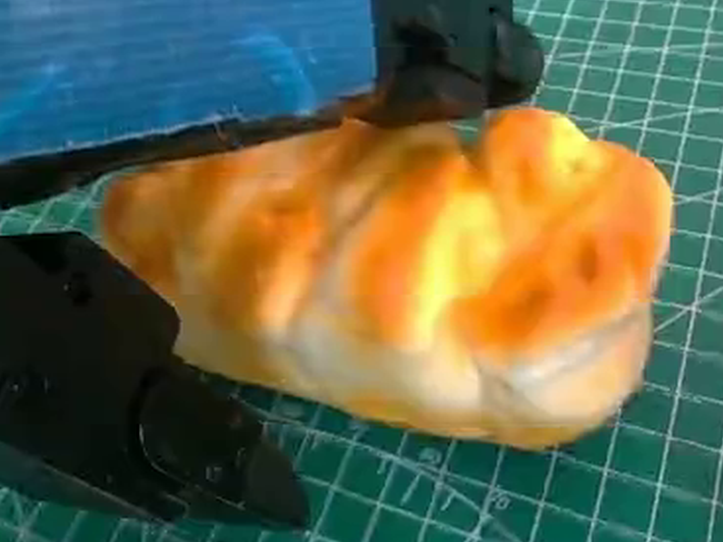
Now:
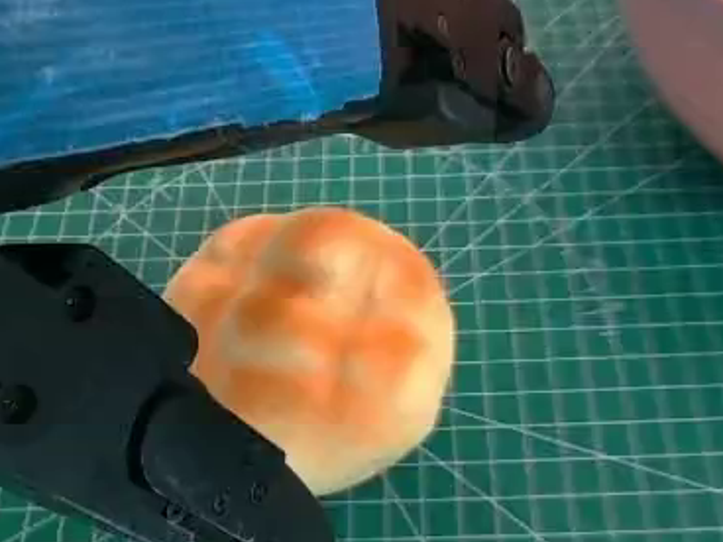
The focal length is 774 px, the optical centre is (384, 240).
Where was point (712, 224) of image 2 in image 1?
out of view
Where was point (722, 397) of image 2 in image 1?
out of view
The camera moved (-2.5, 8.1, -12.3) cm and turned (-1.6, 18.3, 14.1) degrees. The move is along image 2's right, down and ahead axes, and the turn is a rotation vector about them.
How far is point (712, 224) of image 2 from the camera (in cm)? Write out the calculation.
In image 1: out of view, so can't triangulate
Depth ≈ 23.8 cm
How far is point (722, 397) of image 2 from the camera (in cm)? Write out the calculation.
In image 1: out of view, so can't triangulate
Depth ≈ 20.9 cm
